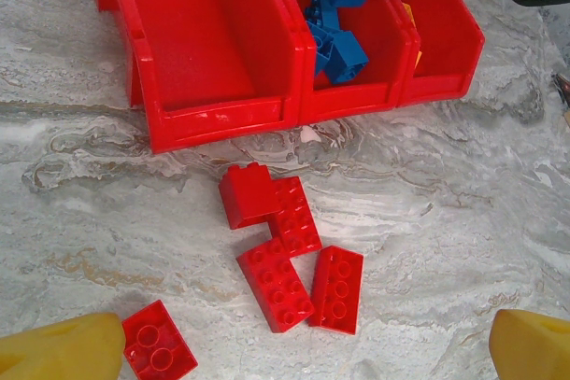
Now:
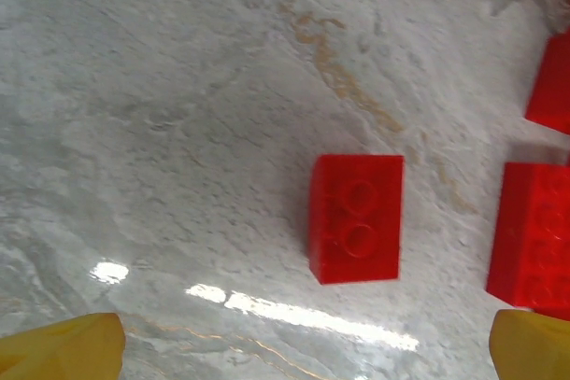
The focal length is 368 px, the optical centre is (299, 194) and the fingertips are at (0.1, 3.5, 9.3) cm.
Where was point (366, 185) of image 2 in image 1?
[148, 327]
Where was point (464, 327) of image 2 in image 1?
[275, 361]
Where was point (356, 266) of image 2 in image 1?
[168, 375]
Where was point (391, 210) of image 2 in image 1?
[171, 331]
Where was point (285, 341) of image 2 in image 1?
out of view
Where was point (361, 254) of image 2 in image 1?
[166, 366]
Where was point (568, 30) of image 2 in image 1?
[225, 174]
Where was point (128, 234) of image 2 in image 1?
out of view
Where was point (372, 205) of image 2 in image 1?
[158, 336]
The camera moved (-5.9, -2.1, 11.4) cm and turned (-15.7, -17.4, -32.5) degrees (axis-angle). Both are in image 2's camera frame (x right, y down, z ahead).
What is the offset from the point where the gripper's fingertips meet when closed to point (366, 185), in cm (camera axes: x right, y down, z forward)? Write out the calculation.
In image 1: (148, 327)
Lens distortion: small
With the camera's turn undone = (148, 327) rotated by (15.7, 17.4, 32.5) degrees = (250, 159)
Parallax in x = 250 - 366 = -116 px
Pixels from centre = 250 - 299 = -49 px
Depth = (focal length * move right - pixels from centre * move ahead) / parallax = (368 * (-5.9) - (-49) * 11.4) / (-116) = (-2171.2 - (-558.6)) / (-116) = -1612.6 / (-116) = 13.9 cm
Right of the camera = (x - centre x) * depth / focal length = (366 - 299) * 13.9 / 368 = 2.5 cm
Down from the camera = (y - centre y) * depth / focal length = (185 - 194) * 13.9 / 368 = -0.3 cm
From the fingertips = (right, down, depth) - fingertips = (2.5, -0.3, 13.9) - (0.1, 3.5, 9.3) = (2.4, -3.8, 4.6) cm
Is that point where the fingertips would close? no
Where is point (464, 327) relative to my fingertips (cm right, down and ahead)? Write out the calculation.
In image 1: (275, 361)
Lens distortion: small
With the camera's turn undone = (275, 361) rotated by (15.7, 17.4, 32.5) degrees = (327, 249)
Parallax in x = 327 - 464 = -137 px
Pixels from centre = 327 - 299 = 28 px
Depth = (focal length * move right - pixels from centre * move ahead) / parallax = (368 * (-5.9) - 28 * 11.4) / (-137) = (-2171.2 - 319.2) / (-137) = -2490.4 / (-137) = 18.2 cm
Right of the camera = (x - centre x) * depth / focal length = (464 - 299) * 18.2 / 368 = 8.2 cm
Down from the camera = (y - centre y) * depth / focal length = (327 - 194) * 18.2 / 368 = 6.6 cm
From the fingertips = (right, down, depth) - fingertips = (8.2, 6.6, 18.2) - (0.1, 3.5, 9.3) = (8.1, 3.1, 8.9) cm
Is that point where the fingertips would close? no
